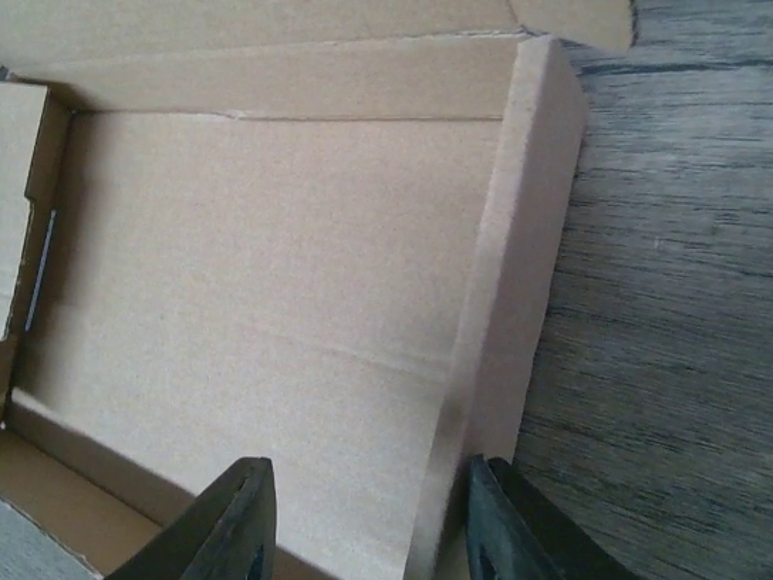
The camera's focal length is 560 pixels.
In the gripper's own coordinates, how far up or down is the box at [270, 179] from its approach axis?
0.033 meters up
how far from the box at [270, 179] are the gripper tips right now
Around 0.096 meters
